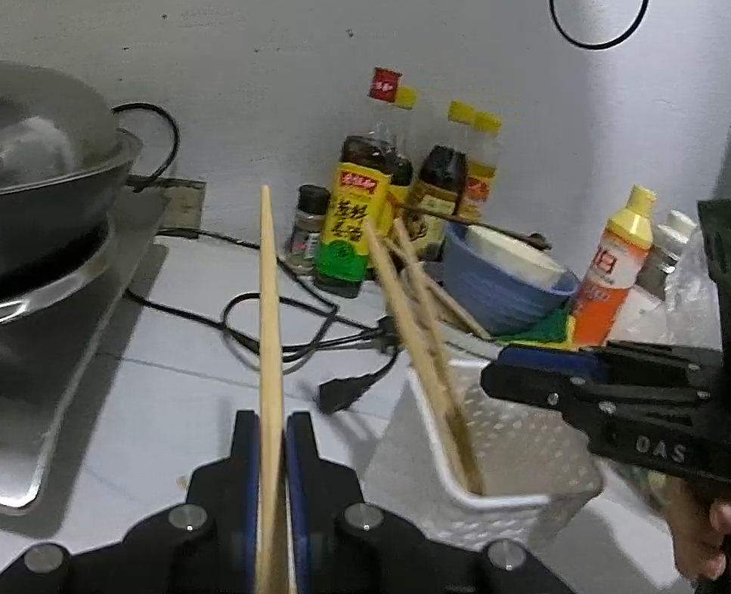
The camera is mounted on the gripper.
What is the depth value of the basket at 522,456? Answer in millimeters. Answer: The camera is 277 millimeters from the basket at 522,456.
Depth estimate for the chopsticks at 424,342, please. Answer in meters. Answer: I'd estimate 0.247 meters.
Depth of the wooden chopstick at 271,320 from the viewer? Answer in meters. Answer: Looks like 0.155 meters.
